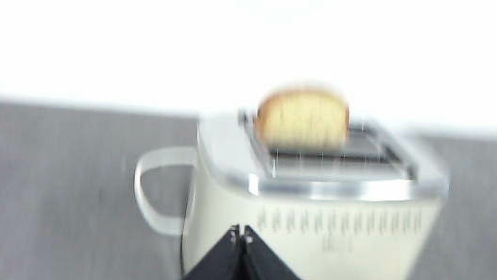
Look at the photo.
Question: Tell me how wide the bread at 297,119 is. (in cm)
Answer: 6.2 cm

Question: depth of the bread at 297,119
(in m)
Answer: 0.457 m

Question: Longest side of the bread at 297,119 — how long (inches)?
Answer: 4.0 in

